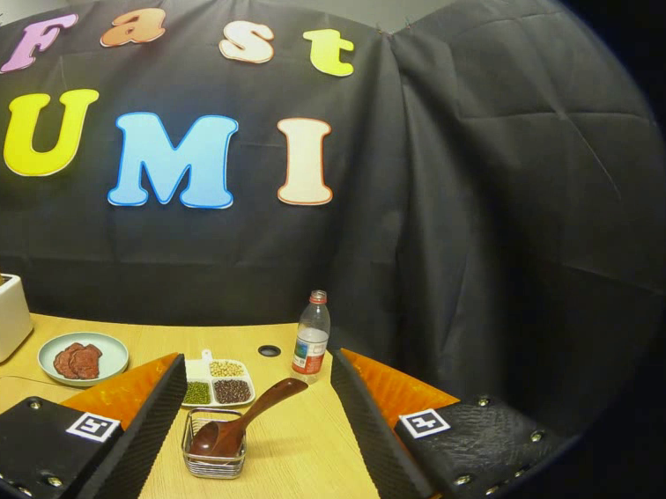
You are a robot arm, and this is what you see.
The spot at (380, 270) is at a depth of 85.0 cm.
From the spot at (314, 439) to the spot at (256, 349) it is 31.0 cm.
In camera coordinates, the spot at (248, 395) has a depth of 42.1 cm.
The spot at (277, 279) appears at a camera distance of 78.3 cm.
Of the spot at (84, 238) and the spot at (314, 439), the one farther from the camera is the spot at (84, 238).
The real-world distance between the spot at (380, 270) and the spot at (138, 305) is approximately 70.6 cm.
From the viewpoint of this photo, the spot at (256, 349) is 60.0 cm away.
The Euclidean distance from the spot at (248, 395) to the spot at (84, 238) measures 60.5 cm.
